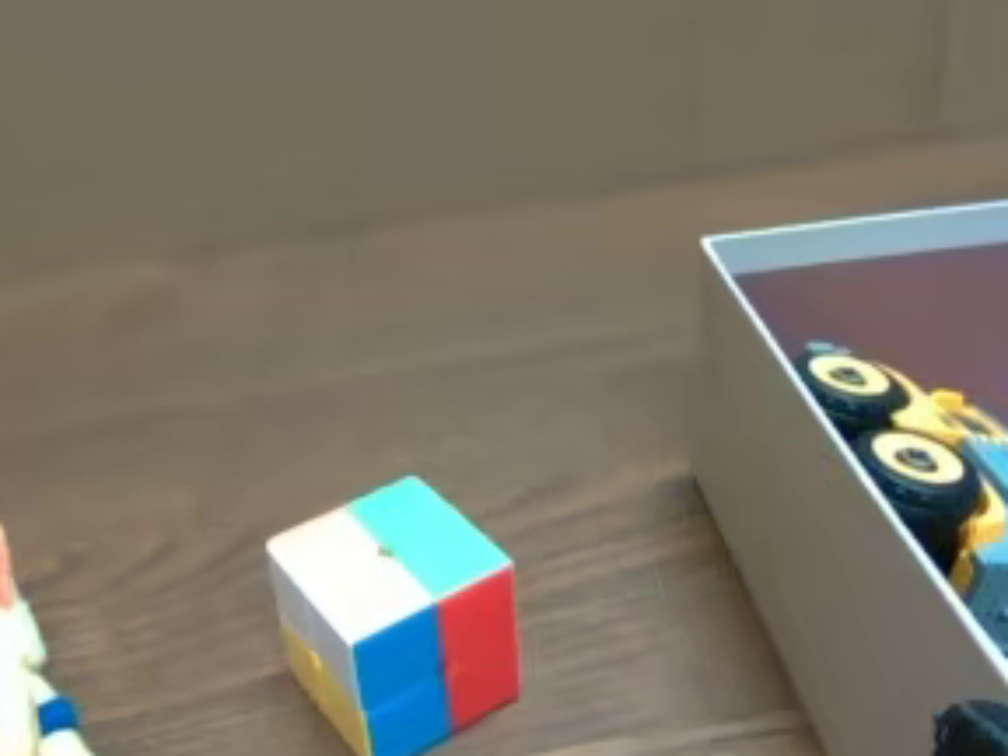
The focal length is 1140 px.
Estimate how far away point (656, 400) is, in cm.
43.5
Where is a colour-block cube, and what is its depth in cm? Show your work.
Pixel: (393, 579)
Opposite edges: (347, 510), (457, 729)
Apparent size = √((457 - 347)² + (729 - 510)²) = 245 px
Actual size ≈ 6.5 cm
Depth = focal length × actual size / apparent size = 1140 × 6.5 / 245 = 30.2 cm
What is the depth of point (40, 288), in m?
0.585
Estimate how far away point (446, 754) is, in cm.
30.1
